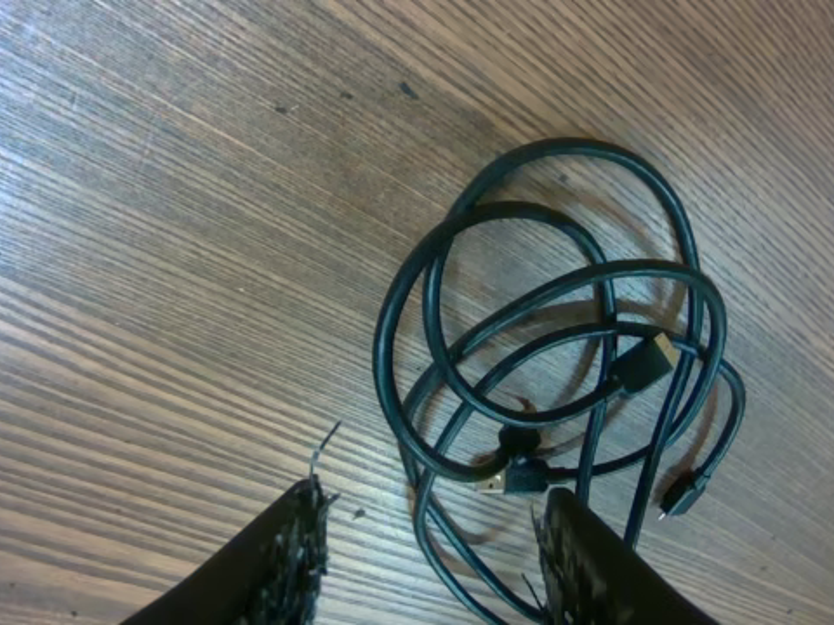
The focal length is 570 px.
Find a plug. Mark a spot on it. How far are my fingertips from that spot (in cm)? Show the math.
Where the fingertips would meet: pixel (435, 513), depth ≈ 9.5 cm
Plug: pixel (688, 486), depth ≈ 27.6 cm
Ahead = object depth - fingertip depth = 27.6 - 9.5 = 18.1 cm
Right of the fingertips ≈ 12.3 cm
Down from the fingertips ≈ 5.1 cm
Straight-line distance = √(ahead² + right² + down²) = √(18.1² + 12.3² + 5.1²) = 22.5 cm
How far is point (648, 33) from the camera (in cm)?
17.6
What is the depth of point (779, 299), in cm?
23.8
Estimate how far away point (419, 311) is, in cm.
20.6
